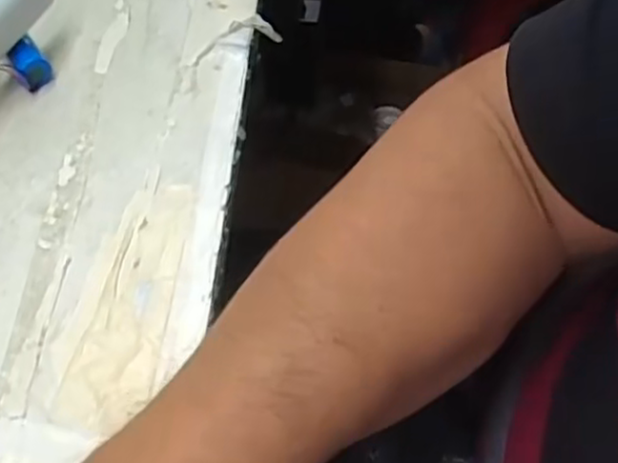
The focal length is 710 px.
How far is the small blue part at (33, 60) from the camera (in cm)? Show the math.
Endpoints: (14, 44), (46, 85)
Real size ≈ 3.3 cm
Size in pixels = √((46 − 14)² + (85 − 44)²) = 52 px
Depth = focal length × real size / size in pixels = 710 × 3.3 / 52 = 45.1 cm
